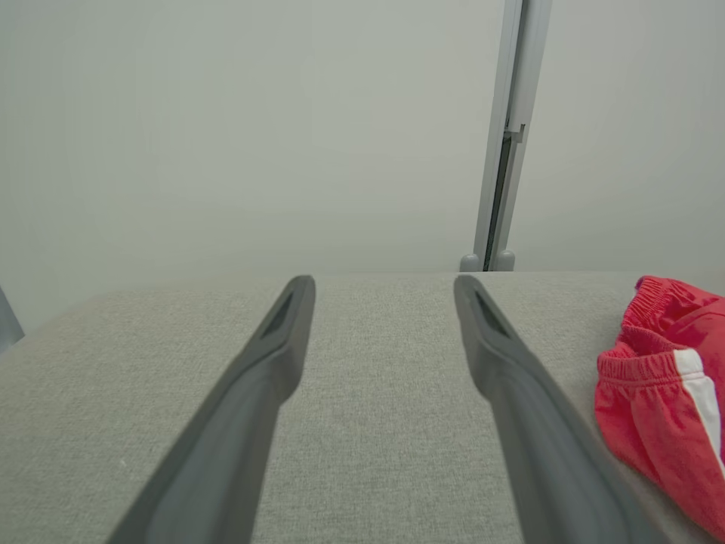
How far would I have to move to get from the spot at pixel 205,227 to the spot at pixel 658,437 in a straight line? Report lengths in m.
0.795m

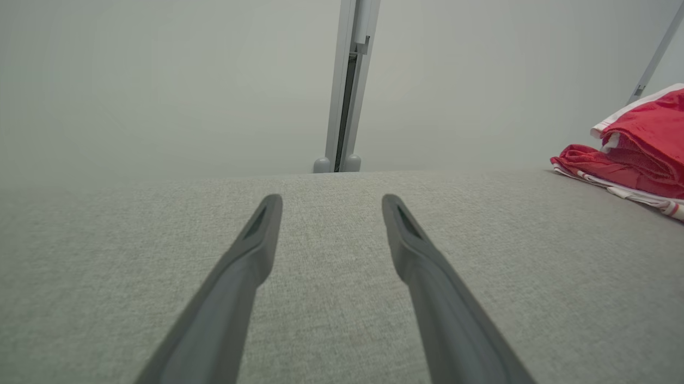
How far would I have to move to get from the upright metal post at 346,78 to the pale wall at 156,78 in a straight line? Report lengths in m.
0.372m

